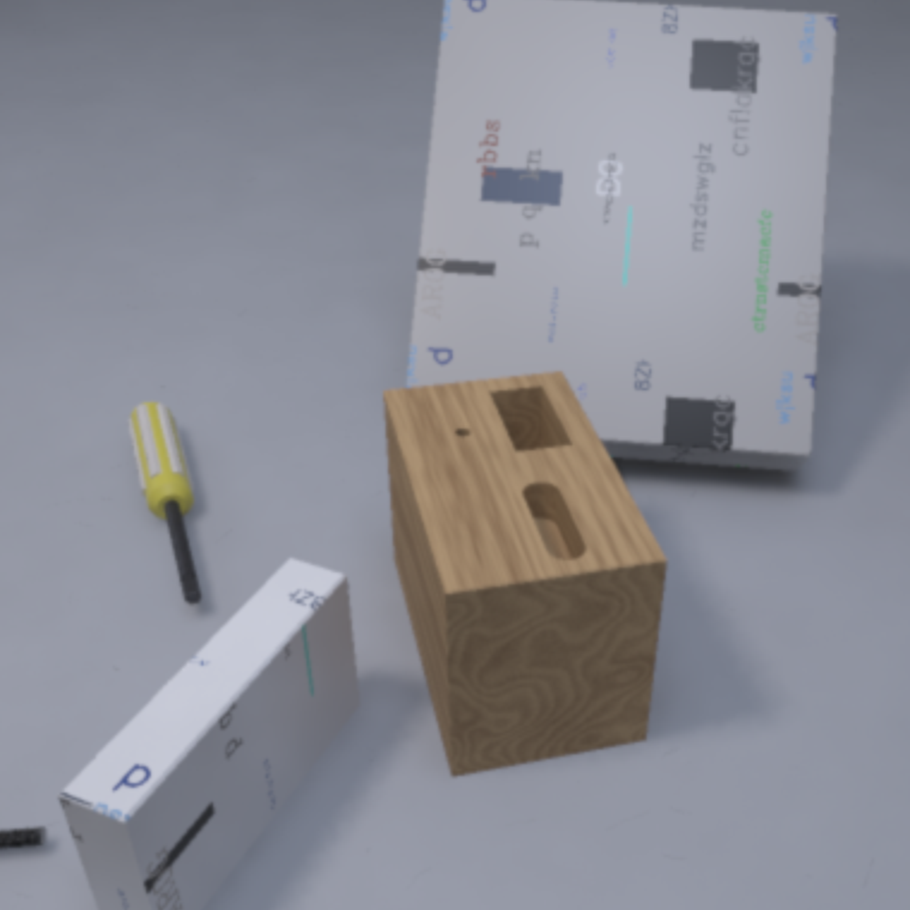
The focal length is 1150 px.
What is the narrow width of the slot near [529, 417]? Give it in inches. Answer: 0.7 inches
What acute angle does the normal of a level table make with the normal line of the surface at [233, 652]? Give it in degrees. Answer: 0 degrees
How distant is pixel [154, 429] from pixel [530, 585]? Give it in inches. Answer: 8.2 inches
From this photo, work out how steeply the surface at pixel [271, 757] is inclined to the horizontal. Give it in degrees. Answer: 90 degrees
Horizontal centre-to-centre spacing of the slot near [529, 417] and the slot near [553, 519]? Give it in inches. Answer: 2.0 inches
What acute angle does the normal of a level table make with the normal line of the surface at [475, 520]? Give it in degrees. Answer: 0 degrees
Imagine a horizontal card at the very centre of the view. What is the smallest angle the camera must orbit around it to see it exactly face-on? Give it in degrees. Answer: 56 degrees
